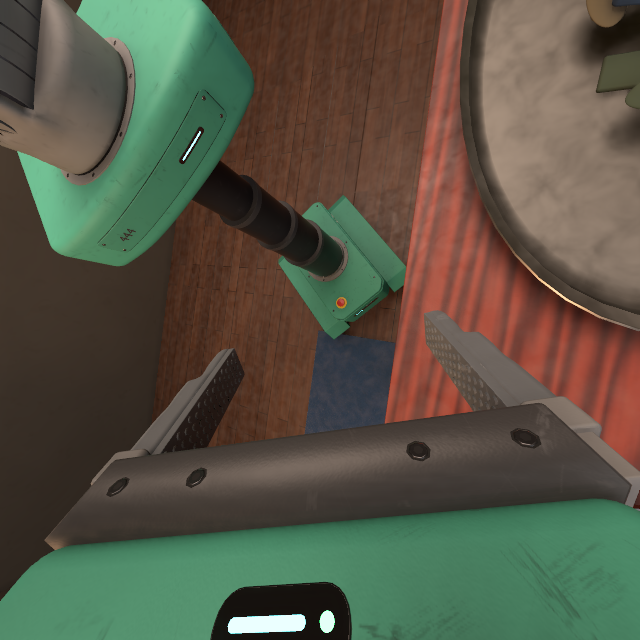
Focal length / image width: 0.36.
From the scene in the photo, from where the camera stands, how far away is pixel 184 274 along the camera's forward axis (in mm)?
1816

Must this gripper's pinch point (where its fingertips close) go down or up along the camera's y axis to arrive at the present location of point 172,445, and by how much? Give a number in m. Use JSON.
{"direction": "down", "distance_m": 0.031}

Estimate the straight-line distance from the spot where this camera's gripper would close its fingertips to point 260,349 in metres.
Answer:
1.426

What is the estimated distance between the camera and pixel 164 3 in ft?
0.921

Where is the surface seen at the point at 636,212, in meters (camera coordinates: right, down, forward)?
(0.433, -0.147, 0.351)

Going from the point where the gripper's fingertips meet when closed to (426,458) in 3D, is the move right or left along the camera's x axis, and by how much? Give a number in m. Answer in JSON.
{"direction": "right", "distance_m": 0.017}

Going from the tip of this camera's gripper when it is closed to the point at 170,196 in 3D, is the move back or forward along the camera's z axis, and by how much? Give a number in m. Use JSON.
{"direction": "forward", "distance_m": 0.210}

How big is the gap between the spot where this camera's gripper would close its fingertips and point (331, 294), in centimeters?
94.8

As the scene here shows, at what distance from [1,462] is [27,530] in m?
0.441

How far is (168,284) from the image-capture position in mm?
1883

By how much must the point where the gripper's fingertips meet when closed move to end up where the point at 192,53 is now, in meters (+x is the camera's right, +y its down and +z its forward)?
(-0.141, -0.300, 0.122)

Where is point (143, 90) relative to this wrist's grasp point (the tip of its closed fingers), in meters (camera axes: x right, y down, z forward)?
(-0.205, -0.276, 0.139)

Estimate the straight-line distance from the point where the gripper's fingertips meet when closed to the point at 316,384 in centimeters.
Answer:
124.0

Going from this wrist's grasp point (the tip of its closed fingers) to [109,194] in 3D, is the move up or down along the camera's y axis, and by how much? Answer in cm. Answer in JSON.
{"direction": "up", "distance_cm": 17.3}

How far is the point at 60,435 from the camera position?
1.432 meters

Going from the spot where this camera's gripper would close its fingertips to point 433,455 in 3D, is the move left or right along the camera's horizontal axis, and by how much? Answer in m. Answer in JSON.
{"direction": "right", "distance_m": 0.018}

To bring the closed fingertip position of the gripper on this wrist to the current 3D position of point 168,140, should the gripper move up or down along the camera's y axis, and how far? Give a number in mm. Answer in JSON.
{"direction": "up", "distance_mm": 232}

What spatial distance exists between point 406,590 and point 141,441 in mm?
98

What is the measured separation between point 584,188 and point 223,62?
1.690 feet

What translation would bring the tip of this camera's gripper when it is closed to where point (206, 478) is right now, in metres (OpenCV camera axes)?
(-0.031, 0.021, -0.093)
